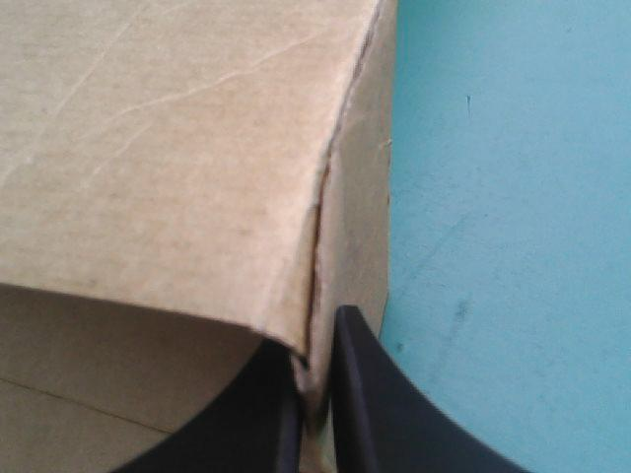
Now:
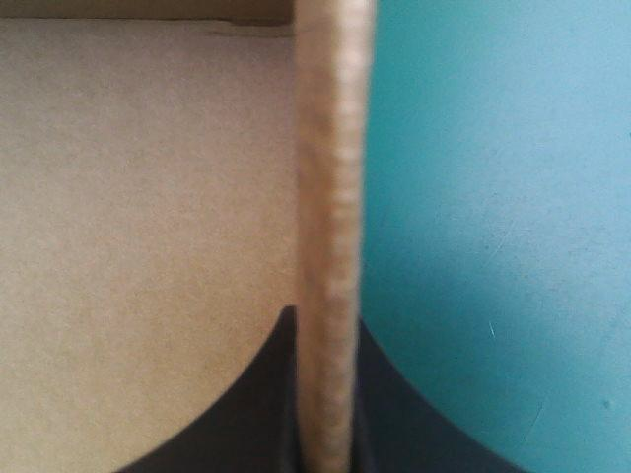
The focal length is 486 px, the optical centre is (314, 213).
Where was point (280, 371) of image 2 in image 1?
on the gripper
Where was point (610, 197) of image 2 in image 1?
[440, 138]
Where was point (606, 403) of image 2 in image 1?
[401, 339]
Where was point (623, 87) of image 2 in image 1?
[468, 47]
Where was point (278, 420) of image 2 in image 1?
on the gripper
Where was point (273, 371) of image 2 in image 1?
on the gripper
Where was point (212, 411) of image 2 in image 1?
on the gripper
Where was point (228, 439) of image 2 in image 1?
on the gripper
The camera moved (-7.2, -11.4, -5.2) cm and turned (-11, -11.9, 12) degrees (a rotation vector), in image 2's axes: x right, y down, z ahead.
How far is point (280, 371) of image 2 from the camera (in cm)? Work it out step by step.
In image 1: it moves with the camera, so can't triangulate
Depth ≈ 8.7 cm
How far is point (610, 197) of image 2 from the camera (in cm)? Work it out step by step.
In image 1: (440, 138)
Lens distortion: small
With the camera's turn undone = (440, 138) rotated by (11, 11.9, -12) degrees = (534, -12)
Disparity in y = -12 − 197 = -209 px
Pixels from centre = -12 − 213 = -225 px
Depth = (focal length × move down − pixels from centre × move ahead) ÷ disparity = (486 × (-11.4) − (-225) × (-5.2)) ÷ (-209) = (-5540.4 − 1170) ÷ (-209) = -6710.4 ÷ (-209) = 32.1 cm
